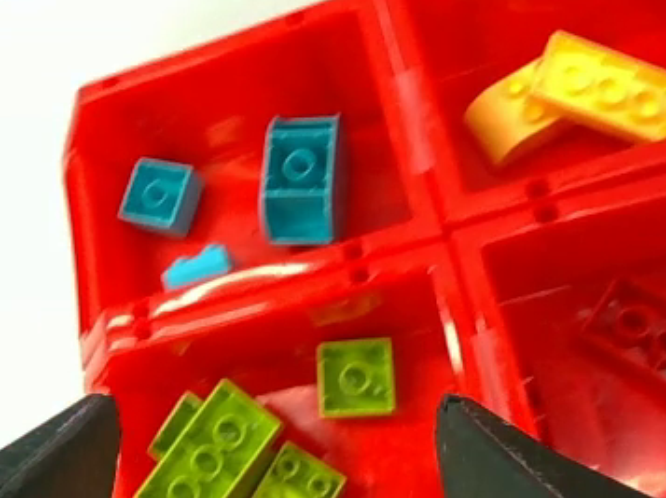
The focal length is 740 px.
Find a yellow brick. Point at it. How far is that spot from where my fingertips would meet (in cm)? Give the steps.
Where the fingertips would meet: at (273, 411), depth ≈ 14.9 cm
Yellow brick: at (506, 116), depth ≈ 33.4 cm
Ahead = object depth - fingertip depth = 33.4 - 14.9 = 18.5 cm
Right of the fingertips ≈ 10.6 cm
Down from the fingertips ≈ -10.8 cm
Distance = √(ahead² + right² + down²) = √(18.5² + 10.6² + (-10.8)²) = 23.9 cm
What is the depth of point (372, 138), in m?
0.365
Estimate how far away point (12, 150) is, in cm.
43.7
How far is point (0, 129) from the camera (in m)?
0.444
